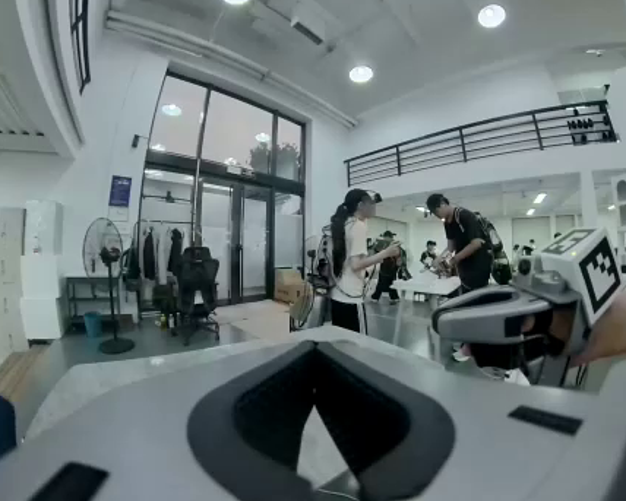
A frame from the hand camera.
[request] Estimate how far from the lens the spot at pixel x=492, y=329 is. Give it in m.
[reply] 0.156 meters
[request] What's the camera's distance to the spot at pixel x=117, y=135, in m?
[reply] 2.419 meters
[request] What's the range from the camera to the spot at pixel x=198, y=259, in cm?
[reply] 236.2 centimeters
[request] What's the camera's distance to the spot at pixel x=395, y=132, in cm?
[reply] 484.6 centimeters
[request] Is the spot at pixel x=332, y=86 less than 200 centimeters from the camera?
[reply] No
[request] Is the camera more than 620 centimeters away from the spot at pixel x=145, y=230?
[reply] No
